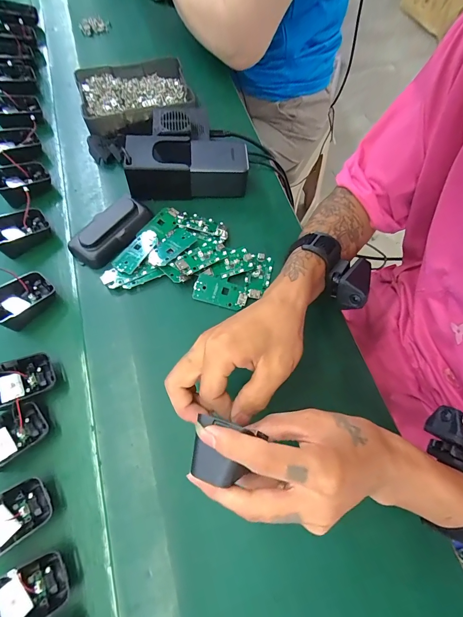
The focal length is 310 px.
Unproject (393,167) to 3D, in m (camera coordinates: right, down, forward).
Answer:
(0.166, -0.144, 0.319)

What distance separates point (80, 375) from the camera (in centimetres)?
34.7

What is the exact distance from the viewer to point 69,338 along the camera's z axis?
0.361 m

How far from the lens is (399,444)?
0.236 metres

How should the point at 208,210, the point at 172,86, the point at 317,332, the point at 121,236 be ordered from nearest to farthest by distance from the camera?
the point at 317,332
the point at 121,236
the point at 208,210
the point at 172,86

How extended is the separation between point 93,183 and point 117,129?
8.8cm

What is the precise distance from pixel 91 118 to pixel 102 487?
460 mm

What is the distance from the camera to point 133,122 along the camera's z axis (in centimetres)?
45.7

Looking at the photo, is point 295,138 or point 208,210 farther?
point 295,138

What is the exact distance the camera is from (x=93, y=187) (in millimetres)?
436

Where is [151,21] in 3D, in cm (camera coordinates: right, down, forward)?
(-17.5, -62.8, 68.1)

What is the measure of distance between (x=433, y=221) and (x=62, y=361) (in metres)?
0.419

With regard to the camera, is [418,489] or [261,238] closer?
[418,489]

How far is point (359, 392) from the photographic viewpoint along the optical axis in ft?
1.119

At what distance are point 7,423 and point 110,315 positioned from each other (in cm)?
14.4

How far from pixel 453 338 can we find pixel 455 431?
108mm

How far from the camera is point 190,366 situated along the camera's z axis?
0.826ft

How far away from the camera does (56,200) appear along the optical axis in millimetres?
450

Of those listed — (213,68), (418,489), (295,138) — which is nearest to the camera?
(418,489)

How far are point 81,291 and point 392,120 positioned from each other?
399mm

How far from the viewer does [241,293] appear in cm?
37.1

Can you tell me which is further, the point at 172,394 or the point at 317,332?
the point at 317,332

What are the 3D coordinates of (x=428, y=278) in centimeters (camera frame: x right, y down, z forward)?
(21.6, -3.2, 34.2)
